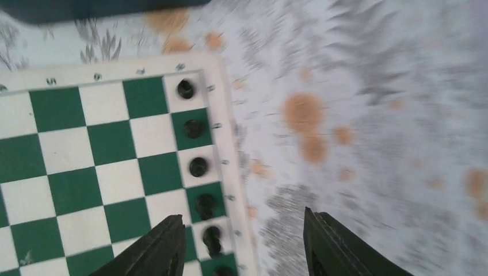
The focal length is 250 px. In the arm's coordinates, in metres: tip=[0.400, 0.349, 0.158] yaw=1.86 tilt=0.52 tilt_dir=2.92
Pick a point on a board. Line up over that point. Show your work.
Board: at (99, 149)
Spot straight below the gripper: (211, 175)
Gap right in the picture: about -0.102 m
Gap up in the picture: about 0.028 m
Picture right, in the arm's axes = (cos(yaw), sin(yaw)) = (cos(1.86), sin(1.86)) = (-0.285, 0.958)
Picture up, in the arm's axes = (-sin(yaw), cos(yaw)) = (-0.958, -0.285)
Move = gap right * picture right + gap up * picture up = -0.102 * (-0.285, 0.958) + 0.028 * (-0.958, -0.285) = (0.002, -0.106) m
Goal = tip + move = (0.400, 0.349) + (0.002, -0.106) = (0.402, 0.243) m
Length of the move = sqrt(0.002^2 + (-0.106)^2) = 0.106 m
Lined up before the move (within 0.02 m)? 0.106 >= 0.02, so no
